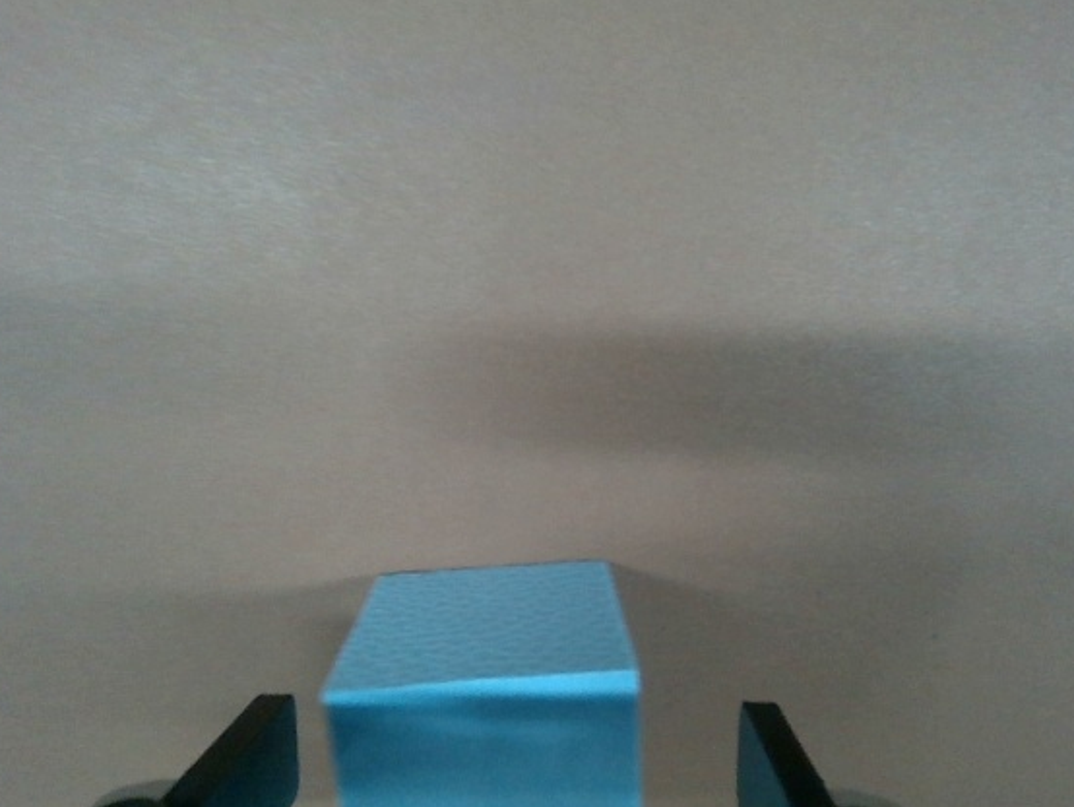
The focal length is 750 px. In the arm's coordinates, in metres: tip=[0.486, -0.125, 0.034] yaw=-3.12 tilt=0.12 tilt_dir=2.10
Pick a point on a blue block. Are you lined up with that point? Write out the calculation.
Blue block: at (485, 767)
Spot straight below the gripper: (519, 746)
Offset right in the image ≈ -0.006 m
Offset up in the image ≈ 0.011 m, after correcting for the viewing angle (in raw pixels, the point is below the landing spot)
Image right, in the arm's axes = (cos(yaw), sin(yaw)) = (cos(-3.12), sin(-3.12)) = (-1.000, -0.022)
Image up, in the arm's axes = (-sin(yaw), cos(yaw)) = (0.022, -1.000)
Move = offset right × image right + offset up × image up = -0.006 × (-1.000, -0.022) + 0.011 × (0.022, -1.000) = (0.006, -0.011) m
New position = tip + move = (0.486, -0.125) + (0.006, -0.011) = (0.492, -0.136) m
Distance to move = √(0.006² + (-0.011)²) = 0.013 m
Lined up (within 0.02 m)? 0.013 < 0.02, so yes
